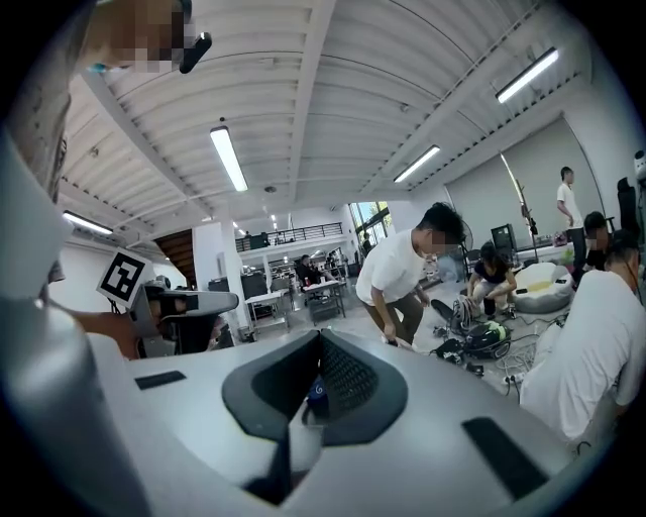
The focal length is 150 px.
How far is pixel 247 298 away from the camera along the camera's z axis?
10.398ft

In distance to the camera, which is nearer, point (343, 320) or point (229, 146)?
point (229, 146)

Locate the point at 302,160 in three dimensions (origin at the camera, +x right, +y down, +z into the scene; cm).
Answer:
(-37.3, -164.9, 234.9)

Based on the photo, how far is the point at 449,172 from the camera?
294.4cm

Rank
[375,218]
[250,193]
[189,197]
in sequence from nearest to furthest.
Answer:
[189,197] → [250,193] → [375,218]

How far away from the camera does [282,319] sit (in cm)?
290.2

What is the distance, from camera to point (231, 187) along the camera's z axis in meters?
2.49

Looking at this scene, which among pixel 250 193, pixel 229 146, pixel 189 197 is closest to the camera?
pixel 229 146

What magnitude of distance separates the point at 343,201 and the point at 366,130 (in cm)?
198.8

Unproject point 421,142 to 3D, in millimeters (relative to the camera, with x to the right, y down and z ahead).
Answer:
(1825, -2130, 2183)

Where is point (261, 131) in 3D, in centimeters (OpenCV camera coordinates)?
(-80.3, -161.1, 156.9)

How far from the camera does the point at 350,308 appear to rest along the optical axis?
3435 millimetres

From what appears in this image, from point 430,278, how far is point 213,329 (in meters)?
4.68

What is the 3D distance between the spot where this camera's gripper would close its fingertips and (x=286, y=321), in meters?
3.02

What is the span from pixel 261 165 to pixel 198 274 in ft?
9.01

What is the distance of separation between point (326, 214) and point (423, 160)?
9.619 ft

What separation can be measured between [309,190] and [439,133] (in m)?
2.93

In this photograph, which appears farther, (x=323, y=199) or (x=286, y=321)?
(x=323, y=199)

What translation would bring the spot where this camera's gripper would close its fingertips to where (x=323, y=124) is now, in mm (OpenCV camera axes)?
(-1, -1836, 1584)

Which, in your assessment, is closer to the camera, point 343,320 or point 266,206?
point 343,320

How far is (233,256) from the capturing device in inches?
118.00

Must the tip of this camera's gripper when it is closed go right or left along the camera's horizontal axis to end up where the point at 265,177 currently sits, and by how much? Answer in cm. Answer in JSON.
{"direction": "left", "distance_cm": 107.1}

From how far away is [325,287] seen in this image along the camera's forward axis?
3099mm

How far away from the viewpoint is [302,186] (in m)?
3.16

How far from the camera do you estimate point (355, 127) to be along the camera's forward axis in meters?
1.82

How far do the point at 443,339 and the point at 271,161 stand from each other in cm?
345.7

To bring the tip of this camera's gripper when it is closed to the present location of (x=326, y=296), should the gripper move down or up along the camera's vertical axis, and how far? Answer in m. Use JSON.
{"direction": "down", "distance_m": 0.873}
